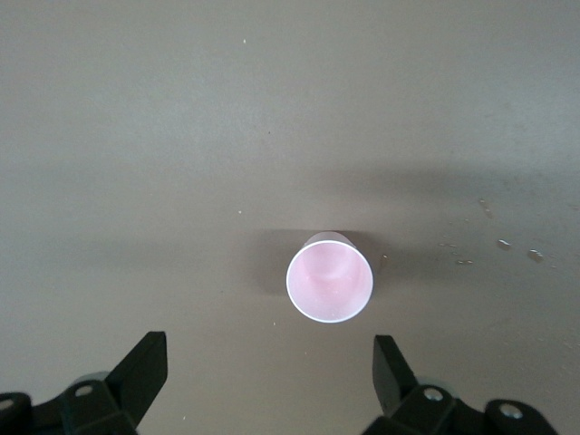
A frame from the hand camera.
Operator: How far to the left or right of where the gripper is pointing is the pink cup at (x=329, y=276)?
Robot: Approximately 50 millimeters right.
